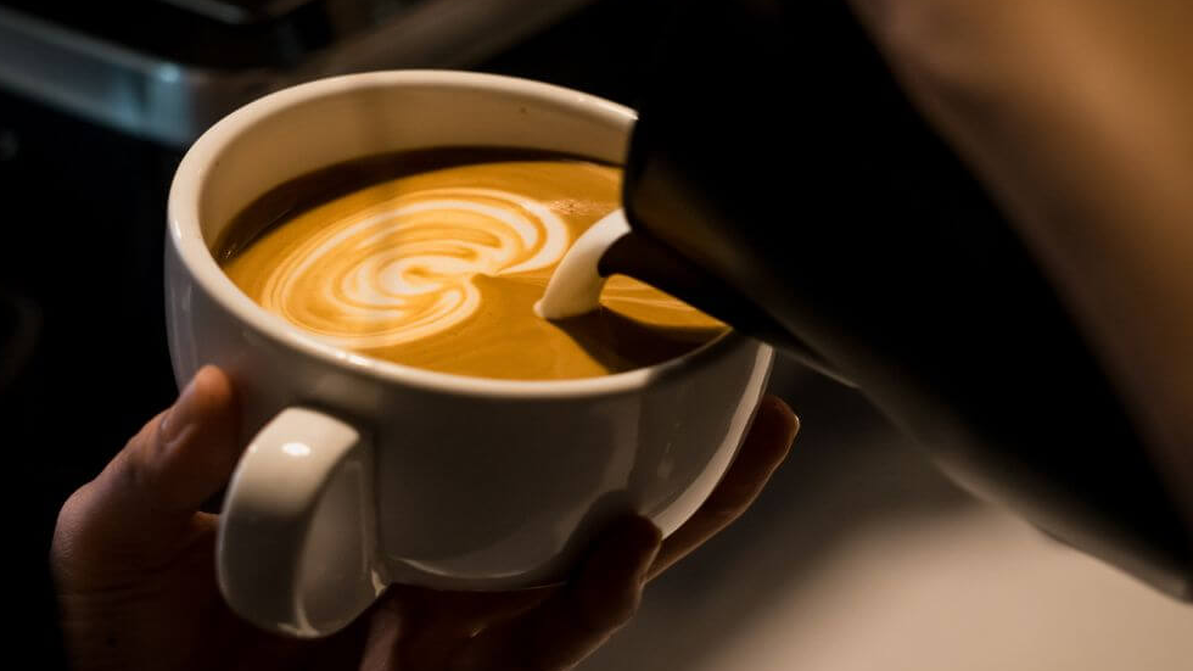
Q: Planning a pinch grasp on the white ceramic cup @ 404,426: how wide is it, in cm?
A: 10.1 cm
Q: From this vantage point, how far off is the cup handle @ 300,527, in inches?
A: 14.0 in
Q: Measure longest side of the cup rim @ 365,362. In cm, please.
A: 9.7 cm
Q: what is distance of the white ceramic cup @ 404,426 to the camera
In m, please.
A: 0.365 m
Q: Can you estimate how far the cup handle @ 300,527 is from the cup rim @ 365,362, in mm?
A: 29 mm
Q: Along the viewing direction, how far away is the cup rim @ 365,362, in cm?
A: 36.3 cm
